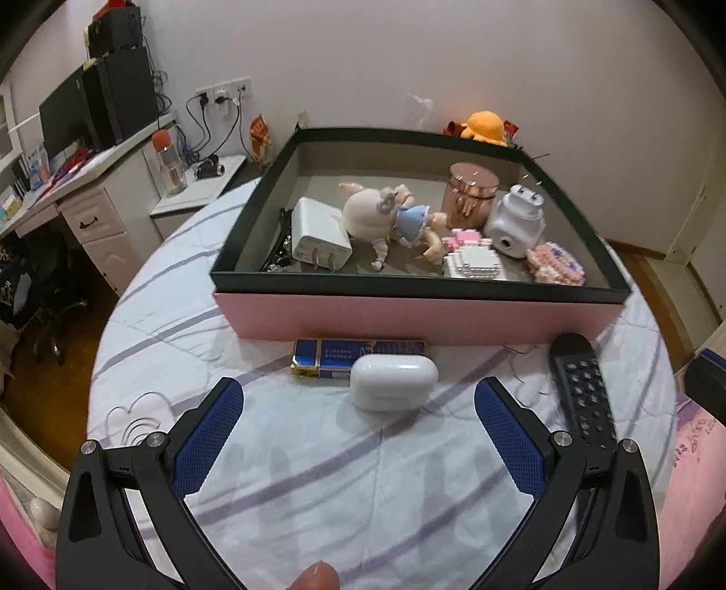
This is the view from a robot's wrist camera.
Comparing the black remote near (x=583, y=395) with the copper jar near (x=471, y=194), the object at greater depth is the copper jar.
Going straight from the black remote near (x=583, y=395) to the pink box near (x=408, y=318) covers 13cm.
Given the white earbud case near (x=392, y=381) and point (x=238, y=145), the farther one from the lens is point (x=238, y=145).
